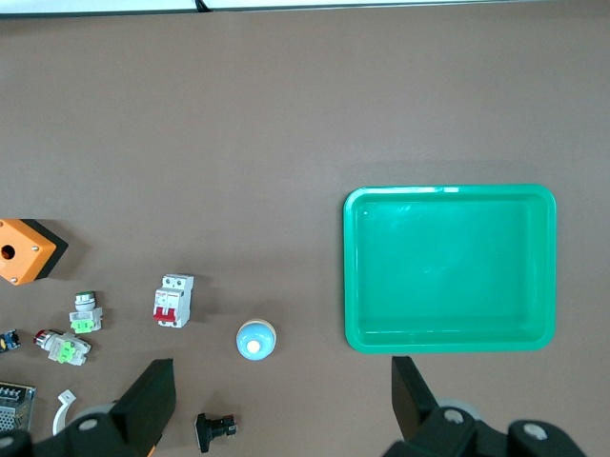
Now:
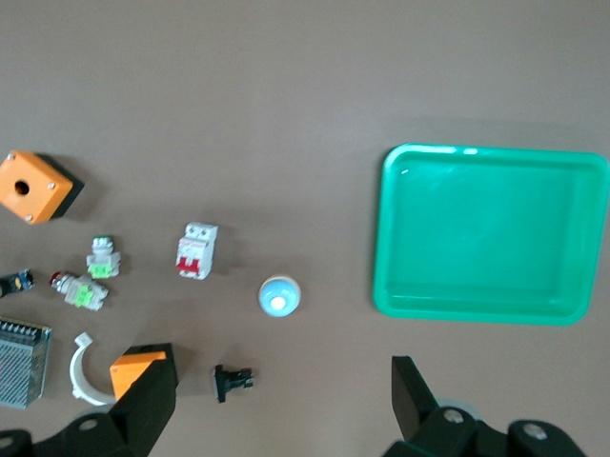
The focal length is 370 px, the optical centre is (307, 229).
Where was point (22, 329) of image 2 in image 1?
[6, 391]
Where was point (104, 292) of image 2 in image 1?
[87, 347]
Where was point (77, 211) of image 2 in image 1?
[61, 271]
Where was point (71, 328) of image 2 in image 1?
[54, 386]
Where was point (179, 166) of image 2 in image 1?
[156, 222]
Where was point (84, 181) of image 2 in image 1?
[67, 242]
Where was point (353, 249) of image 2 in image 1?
[323, 290]
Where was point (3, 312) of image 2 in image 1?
out of view
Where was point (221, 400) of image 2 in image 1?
[204, 450]
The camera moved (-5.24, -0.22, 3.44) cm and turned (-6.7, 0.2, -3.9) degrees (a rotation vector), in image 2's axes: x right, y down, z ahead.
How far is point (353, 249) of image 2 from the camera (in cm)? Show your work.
In image 1: (323, 290)
Lens distortion: small
Without the rotation = (323, 290) rotated by (6.7, -0.2, 3.9) degrees = (319, 247)
Shift in x = 319 − 353 = -34 px
Pixels from centre = 319 − 307 = 12 px
Depth = (focal length × move right − pixels from centre × move ahead) / shift = (370 × (-5.24) − 12 × 3.44) / (-34) = (-1938.8 − 41.28) / (-34) = -1980.08 / (-34) = 58.2 cm
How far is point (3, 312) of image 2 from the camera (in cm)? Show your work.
In image 1: out of view, so can't triangulate
Estimated depth ≈ 60.5 cm
